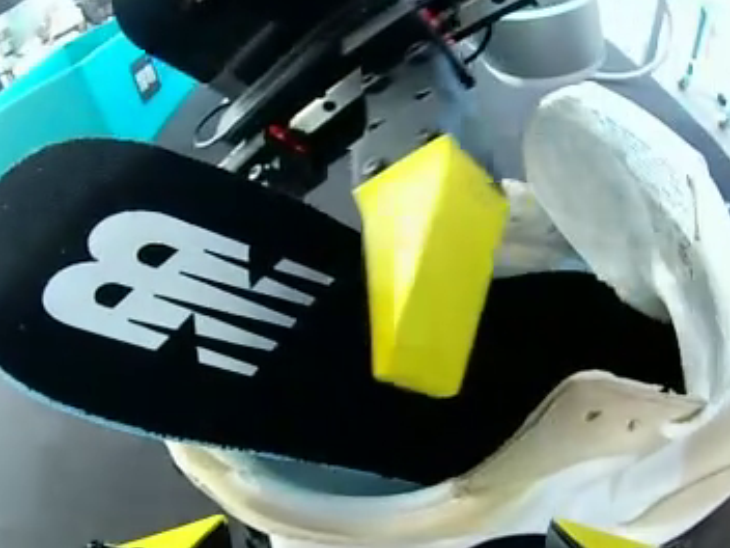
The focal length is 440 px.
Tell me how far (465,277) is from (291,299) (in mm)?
35

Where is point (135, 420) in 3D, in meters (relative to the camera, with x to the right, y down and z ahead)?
(-0.038, 0.022, 0.062)

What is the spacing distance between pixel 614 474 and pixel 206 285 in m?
0.121

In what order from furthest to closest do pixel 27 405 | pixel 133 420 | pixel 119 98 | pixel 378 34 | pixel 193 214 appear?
1. pixel 119 98
2. pixel 27 405
3. pixel 378 34
4. pixel 193 214
5. pixel 133 420

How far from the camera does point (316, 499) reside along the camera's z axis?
98 mm

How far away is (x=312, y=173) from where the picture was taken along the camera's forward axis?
0.465ft

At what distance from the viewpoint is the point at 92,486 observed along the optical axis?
0.192 m

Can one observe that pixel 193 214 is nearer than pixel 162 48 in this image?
Yes

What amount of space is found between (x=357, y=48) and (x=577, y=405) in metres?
0.105

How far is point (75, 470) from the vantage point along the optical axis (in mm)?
200

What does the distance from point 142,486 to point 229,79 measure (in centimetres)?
19.7

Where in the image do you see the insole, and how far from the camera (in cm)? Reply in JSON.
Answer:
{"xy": [179, 299], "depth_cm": 7.6}

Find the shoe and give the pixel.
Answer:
(677, 351)

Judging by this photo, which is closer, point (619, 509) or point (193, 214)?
point (193, 214)

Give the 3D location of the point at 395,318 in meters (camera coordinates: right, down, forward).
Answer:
(0.005, 0.008, 0.074)

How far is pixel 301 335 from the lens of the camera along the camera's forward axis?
8.8 cm

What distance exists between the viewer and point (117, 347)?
65 mm

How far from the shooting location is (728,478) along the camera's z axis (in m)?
0.120

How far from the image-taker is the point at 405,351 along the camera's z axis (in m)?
0.074
